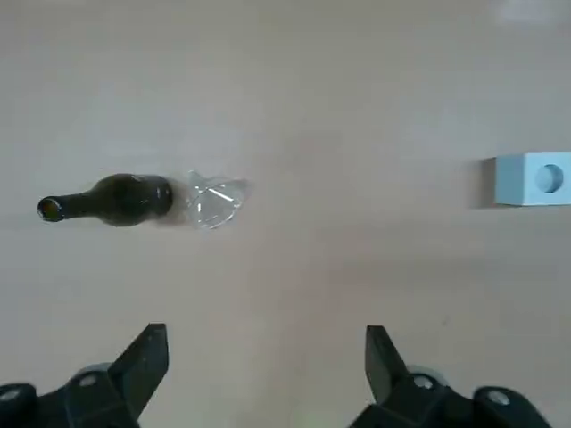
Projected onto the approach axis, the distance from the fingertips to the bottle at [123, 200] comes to 14 inches.
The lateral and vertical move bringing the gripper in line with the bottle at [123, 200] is 9 inches left and 1 inch up.
